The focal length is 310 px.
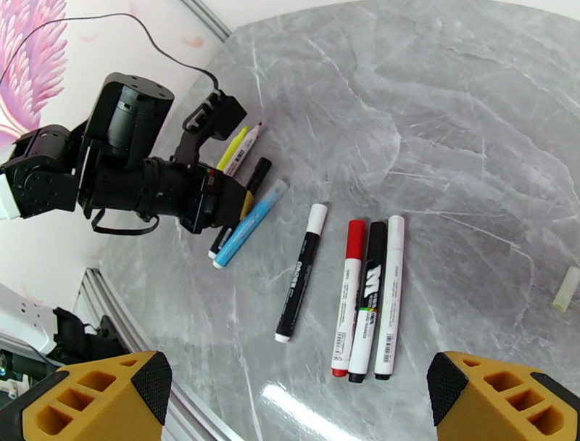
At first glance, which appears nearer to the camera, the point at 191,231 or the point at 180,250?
the point at 191,231

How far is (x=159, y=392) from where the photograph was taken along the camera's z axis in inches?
3.20

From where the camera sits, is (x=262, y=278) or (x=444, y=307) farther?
(x=262, y=278)

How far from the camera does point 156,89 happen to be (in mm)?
220

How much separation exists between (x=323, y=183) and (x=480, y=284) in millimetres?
200

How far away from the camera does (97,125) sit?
199mm

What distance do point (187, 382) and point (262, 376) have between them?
0.410 ft

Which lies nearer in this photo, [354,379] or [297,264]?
[354,379]

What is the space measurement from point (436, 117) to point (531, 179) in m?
0.128

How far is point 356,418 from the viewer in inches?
8.91

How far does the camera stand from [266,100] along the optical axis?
0.464 m

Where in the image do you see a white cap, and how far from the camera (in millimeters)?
[317, 218], 315 millimeters

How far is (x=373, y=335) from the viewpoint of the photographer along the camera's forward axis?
0.248 m

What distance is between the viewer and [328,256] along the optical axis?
30.5 cm

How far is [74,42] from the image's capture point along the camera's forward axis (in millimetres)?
440

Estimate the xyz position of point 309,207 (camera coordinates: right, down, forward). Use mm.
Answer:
(13, -17, 340)

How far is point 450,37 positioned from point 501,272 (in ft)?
1.060

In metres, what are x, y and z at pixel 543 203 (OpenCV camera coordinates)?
(0.223, -0.017, 0.206)

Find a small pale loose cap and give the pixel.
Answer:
(566, 289)
